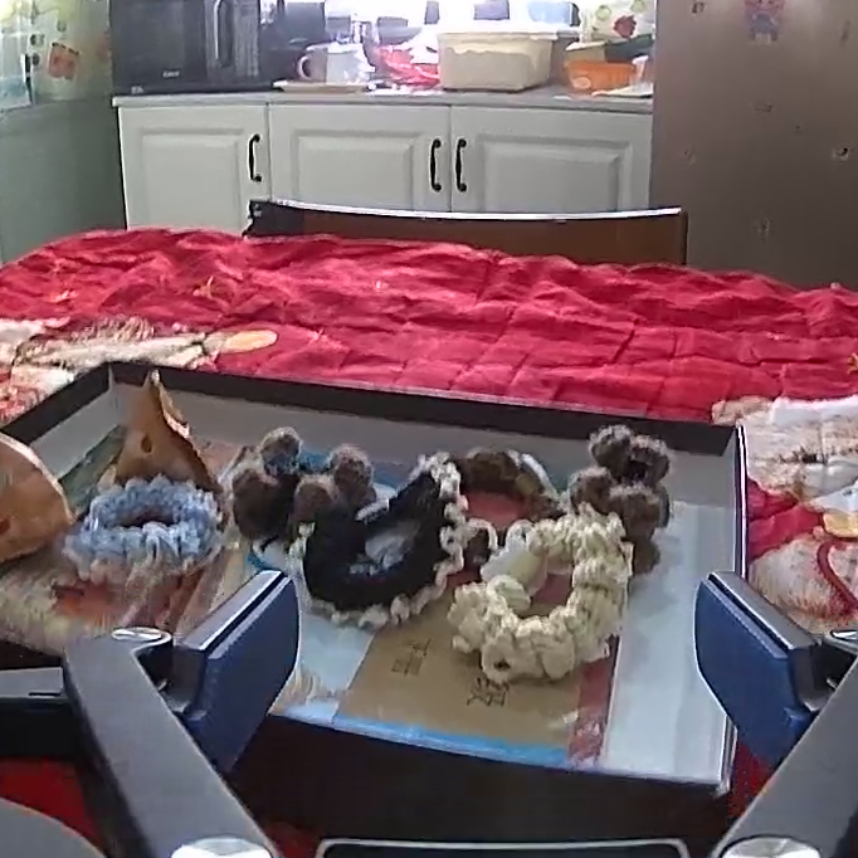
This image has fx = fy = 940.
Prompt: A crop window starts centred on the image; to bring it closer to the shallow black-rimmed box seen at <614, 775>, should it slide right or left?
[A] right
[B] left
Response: A

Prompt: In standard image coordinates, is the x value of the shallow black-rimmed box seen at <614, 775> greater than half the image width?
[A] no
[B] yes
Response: B

